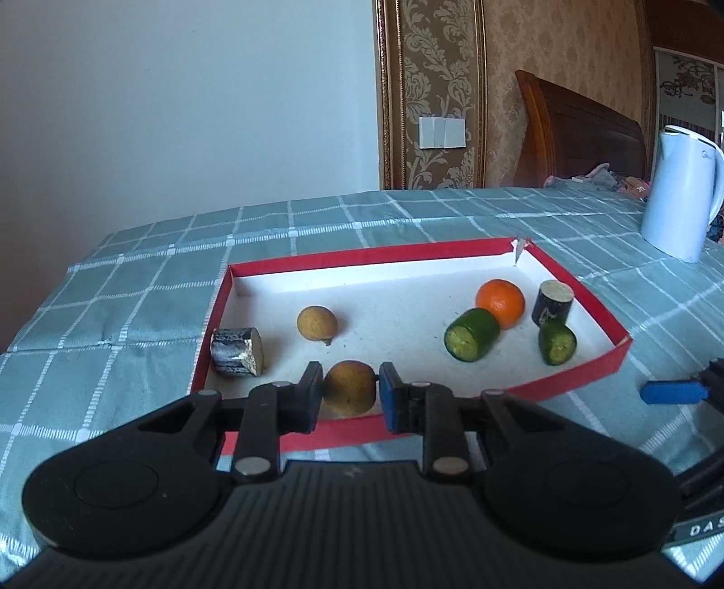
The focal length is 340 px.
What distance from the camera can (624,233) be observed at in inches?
18.56

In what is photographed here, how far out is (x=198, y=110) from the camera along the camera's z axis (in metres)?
0.641

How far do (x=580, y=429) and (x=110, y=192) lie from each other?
34.52 inches

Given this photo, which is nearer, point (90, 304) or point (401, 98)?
point (90, 304)

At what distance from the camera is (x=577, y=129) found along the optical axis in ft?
3.607

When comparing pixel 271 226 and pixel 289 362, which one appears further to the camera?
pixel 271 226

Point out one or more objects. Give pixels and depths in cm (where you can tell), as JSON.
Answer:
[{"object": "white kettle", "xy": [679, 194]}, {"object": "brown fruit", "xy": [349, 387], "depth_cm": 14.3}]

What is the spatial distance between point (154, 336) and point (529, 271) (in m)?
0.389

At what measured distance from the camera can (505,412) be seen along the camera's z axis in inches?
3.16

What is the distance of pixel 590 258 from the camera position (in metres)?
0.383

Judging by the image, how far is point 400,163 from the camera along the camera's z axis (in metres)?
0.846

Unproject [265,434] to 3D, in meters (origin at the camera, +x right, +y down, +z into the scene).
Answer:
(-0.020, 0.035, 0.072)

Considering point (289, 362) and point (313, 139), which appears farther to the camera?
point (313, 139)

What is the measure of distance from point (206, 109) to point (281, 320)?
629mm

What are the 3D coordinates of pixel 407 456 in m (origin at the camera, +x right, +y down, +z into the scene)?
(0.032, 0.098, 0.175)

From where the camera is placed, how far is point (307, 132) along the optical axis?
0.781 meters

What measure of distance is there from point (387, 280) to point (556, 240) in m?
0.293

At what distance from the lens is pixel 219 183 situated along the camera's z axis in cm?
74.6
